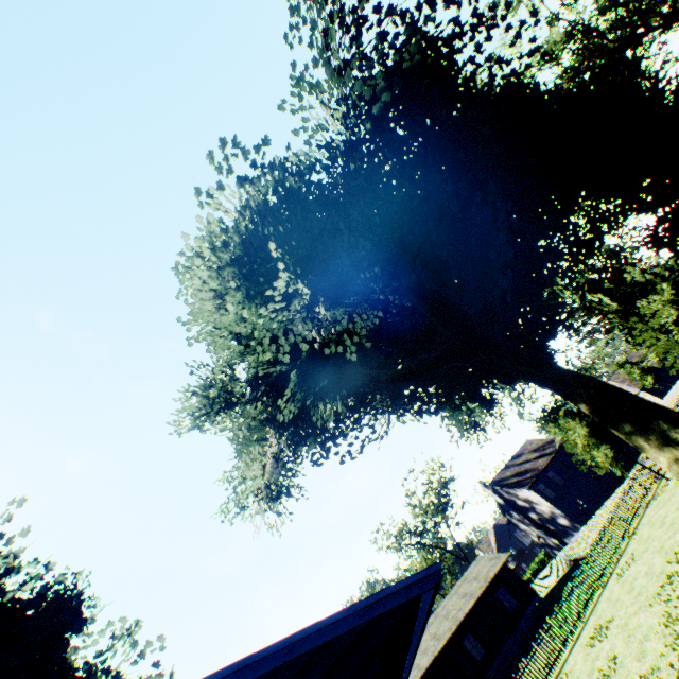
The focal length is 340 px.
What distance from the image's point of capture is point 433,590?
4.66 m

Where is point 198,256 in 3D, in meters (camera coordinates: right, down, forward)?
(-7.44, -4.41, 17.97)

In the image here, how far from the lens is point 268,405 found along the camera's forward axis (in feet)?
85.0

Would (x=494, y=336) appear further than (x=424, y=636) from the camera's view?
No

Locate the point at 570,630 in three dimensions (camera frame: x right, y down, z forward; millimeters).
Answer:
(12287, 15508, 18078)

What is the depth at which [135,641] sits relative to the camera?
20.1 metres

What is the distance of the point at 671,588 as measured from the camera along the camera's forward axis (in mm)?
11461

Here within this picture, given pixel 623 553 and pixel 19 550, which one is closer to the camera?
pixel 19 550

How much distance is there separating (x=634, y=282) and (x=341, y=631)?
41.3ft

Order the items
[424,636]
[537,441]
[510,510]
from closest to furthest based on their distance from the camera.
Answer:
1. [424,636]
2. [510,510]
3. [537,441]

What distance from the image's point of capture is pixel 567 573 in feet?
109

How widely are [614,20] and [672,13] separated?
11.8 ft

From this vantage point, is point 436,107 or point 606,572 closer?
point 436,107

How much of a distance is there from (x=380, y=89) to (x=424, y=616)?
55.8 feet

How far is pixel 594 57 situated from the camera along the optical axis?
26688 millimetres

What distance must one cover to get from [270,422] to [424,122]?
2257 cm

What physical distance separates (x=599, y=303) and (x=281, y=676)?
12.9 meters

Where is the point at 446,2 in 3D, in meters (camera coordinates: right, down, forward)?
(3.97, -12.56, 12.66)

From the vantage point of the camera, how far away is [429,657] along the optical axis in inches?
1110

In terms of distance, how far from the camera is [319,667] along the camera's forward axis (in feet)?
14.4

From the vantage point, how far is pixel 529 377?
22188 millimetres

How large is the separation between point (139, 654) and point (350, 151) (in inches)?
1174

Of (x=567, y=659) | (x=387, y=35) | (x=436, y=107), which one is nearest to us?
(x=387, y=35)
